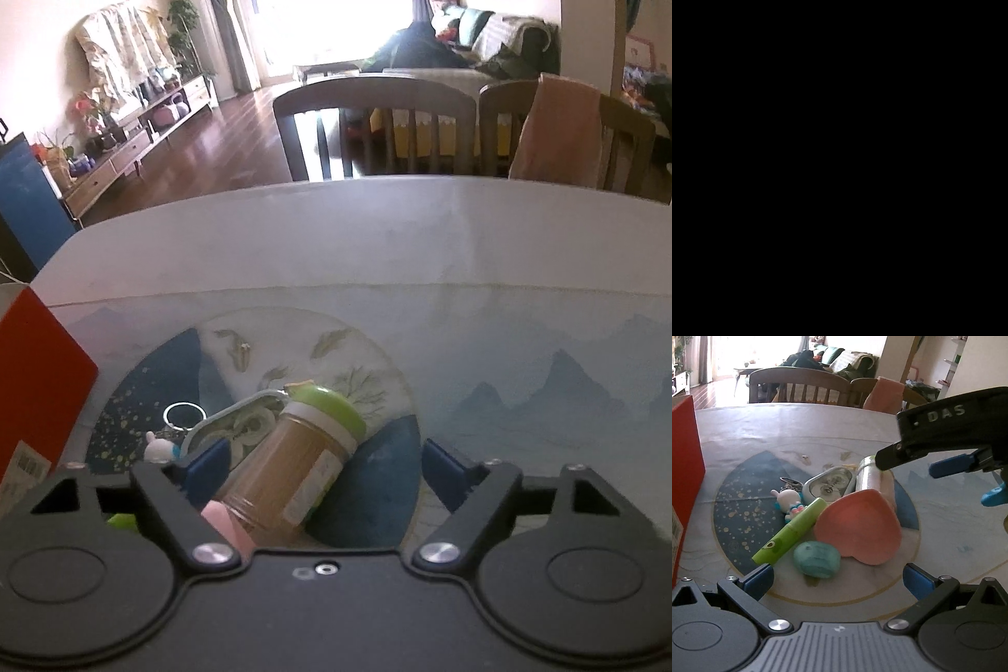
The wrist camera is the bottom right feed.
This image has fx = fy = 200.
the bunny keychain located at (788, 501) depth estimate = 0.195m
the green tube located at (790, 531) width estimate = 0.017m
